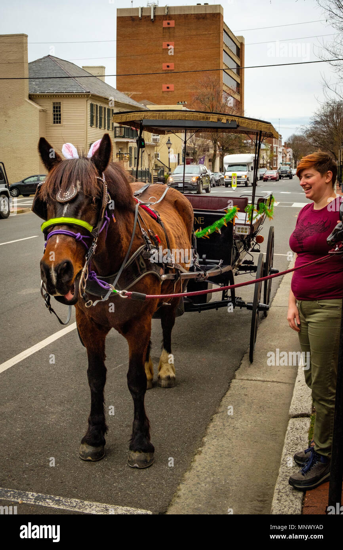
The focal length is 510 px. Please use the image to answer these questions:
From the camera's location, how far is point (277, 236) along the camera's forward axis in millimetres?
15367

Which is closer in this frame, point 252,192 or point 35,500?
point 35,500

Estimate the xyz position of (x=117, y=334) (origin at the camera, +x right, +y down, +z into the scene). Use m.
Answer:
(-0.72, 0.80, 6.84)

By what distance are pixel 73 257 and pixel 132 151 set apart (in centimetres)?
5321

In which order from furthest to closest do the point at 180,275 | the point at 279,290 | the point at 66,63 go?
the point at 66,63
the point at 279,290
the point at 180,275

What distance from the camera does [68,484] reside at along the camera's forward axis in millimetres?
3469

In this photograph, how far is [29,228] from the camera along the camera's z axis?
691 inches

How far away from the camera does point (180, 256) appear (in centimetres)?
514

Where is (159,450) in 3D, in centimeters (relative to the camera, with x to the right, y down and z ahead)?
(-9, 137, 394)

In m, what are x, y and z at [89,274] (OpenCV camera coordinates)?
(-0.56, 0.00, 3.46)

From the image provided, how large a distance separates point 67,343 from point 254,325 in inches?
94.9

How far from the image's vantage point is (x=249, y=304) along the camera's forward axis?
6.86m

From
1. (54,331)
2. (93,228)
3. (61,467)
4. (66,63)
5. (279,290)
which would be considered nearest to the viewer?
(93,228)

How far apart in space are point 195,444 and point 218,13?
87.4 meters

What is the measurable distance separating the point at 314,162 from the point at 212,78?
75.9m

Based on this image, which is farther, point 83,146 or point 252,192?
point 252,192

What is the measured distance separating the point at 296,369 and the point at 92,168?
3.70 metres

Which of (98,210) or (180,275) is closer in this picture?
(98,210)

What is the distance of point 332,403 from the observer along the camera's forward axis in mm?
3281

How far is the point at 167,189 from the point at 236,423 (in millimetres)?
2714

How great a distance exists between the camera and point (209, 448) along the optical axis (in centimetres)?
397

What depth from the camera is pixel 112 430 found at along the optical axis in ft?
13.9

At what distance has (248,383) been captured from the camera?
17.3ft
